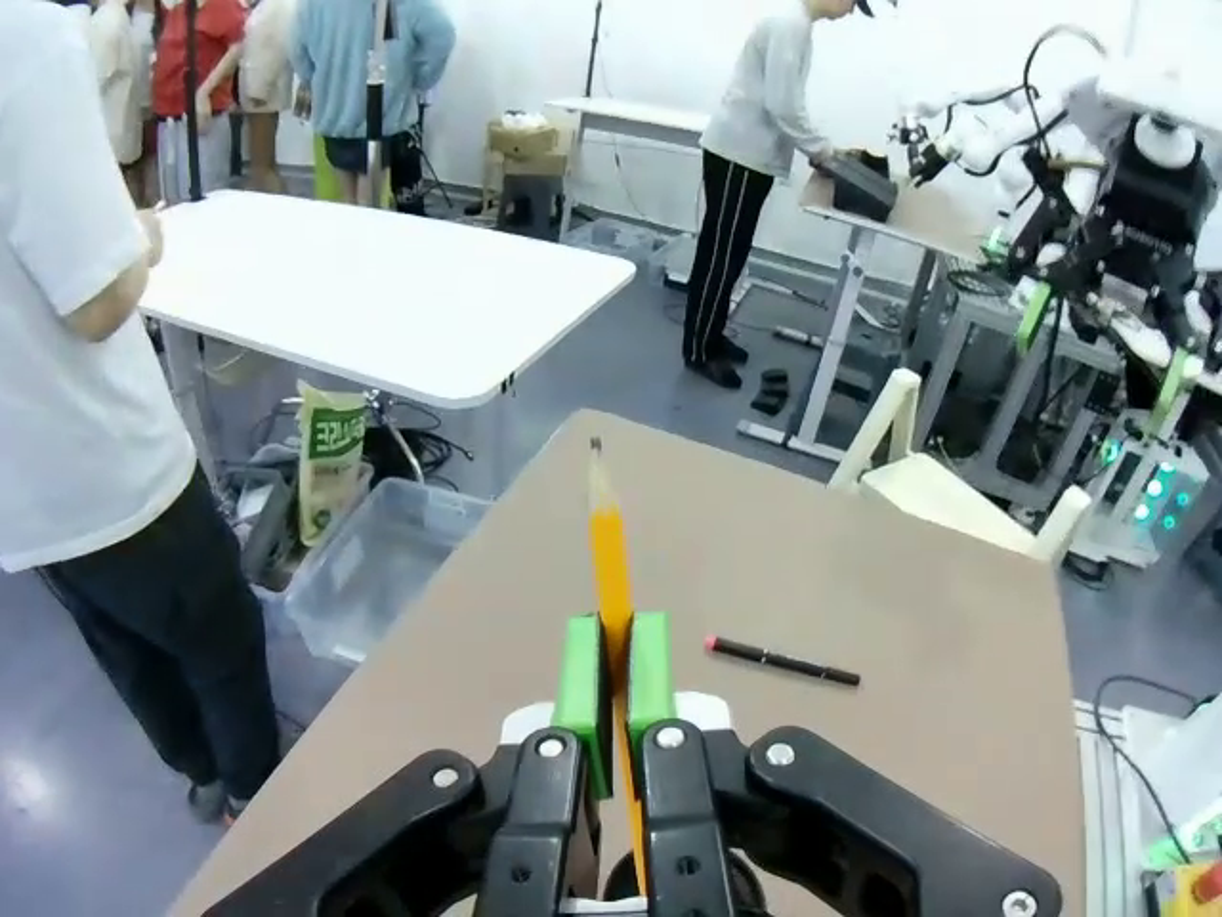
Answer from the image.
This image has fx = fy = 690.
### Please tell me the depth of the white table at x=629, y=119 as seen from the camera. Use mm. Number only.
3215

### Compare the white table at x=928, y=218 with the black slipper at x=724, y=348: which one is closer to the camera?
white table

